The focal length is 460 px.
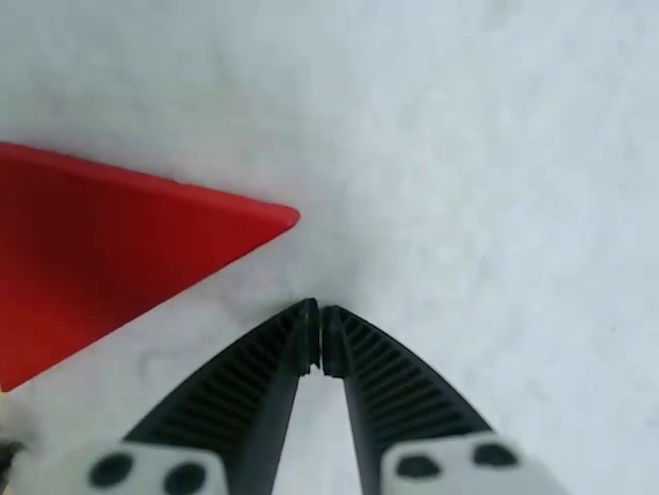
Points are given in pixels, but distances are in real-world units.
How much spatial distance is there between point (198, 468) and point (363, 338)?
44 mm

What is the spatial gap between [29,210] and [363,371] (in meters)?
0.08

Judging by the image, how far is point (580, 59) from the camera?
8.9 centimetres

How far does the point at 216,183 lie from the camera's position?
0.10 m

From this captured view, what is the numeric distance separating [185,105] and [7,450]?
12.5 cm

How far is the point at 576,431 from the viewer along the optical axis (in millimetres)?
128

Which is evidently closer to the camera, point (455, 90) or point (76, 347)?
point (455, 90)

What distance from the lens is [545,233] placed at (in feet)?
0.34

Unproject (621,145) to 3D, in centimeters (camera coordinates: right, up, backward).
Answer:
(5.8, 2.1, -9.5)

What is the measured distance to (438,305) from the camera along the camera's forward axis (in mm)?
113

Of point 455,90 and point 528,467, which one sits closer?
point 528,467

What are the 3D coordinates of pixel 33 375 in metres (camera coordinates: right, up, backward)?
(-0.084, -0.035, -0.127)

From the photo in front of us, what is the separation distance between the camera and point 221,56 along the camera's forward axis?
92 millimetres

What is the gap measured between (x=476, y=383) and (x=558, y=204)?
0.05 meters

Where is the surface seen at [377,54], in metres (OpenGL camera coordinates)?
(0.007, 0.038, -0.091)

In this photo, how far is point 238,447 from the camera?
0.08 meters

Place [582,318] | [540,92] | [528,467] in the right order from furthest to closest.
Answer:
[582,318] > [540,92] > [528,467]

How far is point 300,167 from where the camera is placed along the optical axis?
3.96 inches

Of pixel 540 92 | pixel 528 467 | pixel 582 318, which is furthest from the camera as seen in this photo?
pixel 582 318

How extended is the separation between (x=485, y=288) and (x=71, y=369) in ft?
0.37

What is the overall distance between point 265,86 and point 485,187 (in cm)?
5.1

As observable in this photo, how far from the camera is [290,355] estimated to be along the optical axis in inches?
3.98

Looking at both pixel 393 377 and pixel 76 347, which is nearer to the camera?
pixel 393 377
